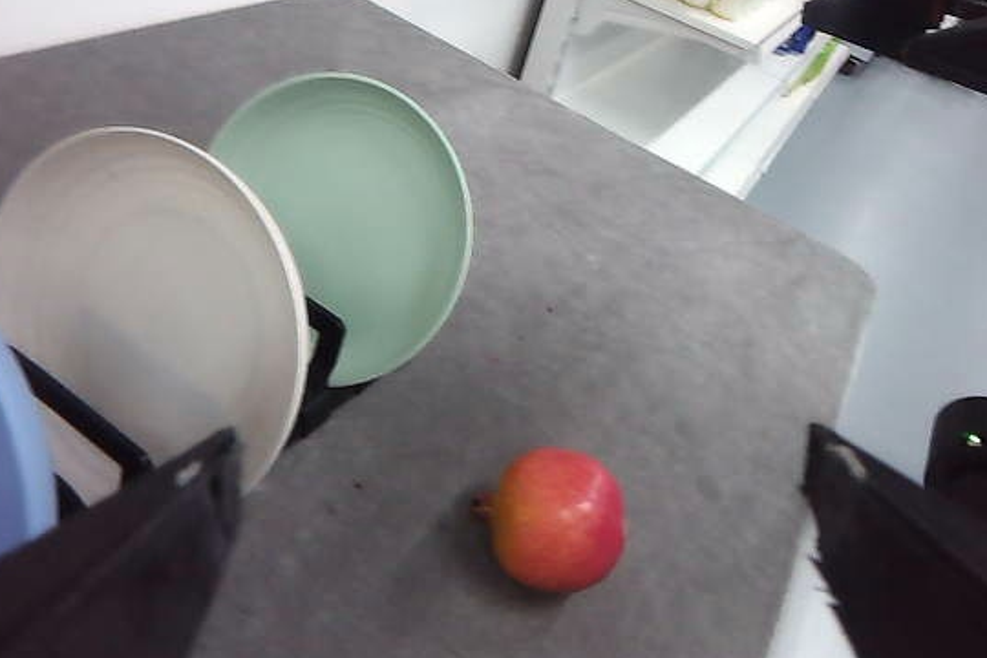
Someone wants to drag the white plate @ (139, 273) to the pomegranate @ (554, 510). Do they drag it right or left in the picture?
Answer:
right
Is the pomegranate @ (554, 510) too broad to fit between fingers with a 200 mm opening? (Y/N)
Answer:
N
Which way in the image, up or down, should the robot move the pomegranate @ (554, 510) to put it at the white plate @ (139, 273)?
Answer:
up
